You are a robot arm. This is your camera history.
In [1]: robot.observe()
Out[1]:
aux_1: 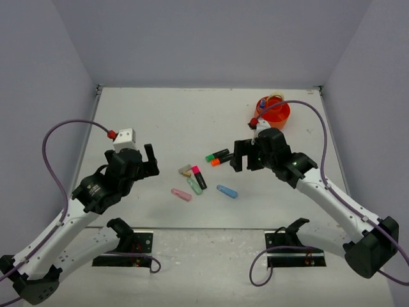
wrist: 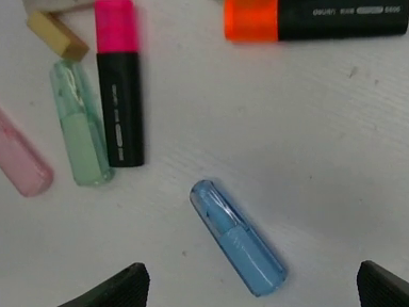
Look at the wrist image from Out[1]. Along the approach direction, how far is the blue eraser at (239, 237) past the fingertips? The blue eraser at (239, 237) is 7.4 centimetres ahead.
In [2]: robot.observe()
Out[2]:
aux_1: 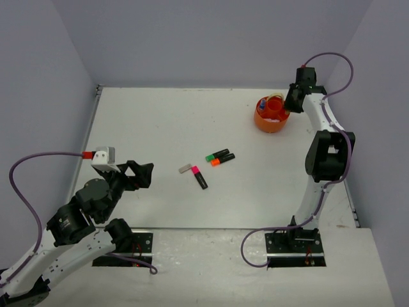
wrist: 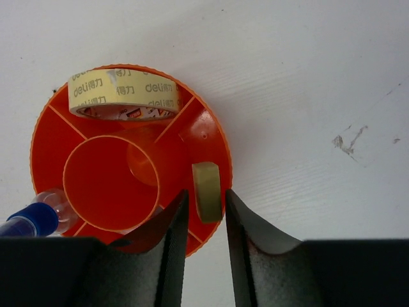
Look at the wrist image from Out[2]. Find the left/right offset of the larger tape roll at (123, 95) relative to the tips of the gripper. Roughly 4.3 centimetres to the left for the larger tape roll at (123, 95).
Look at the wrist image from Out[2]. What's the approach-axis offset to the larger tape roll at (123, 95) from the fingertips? 2.7 centimetres along the approach axis.
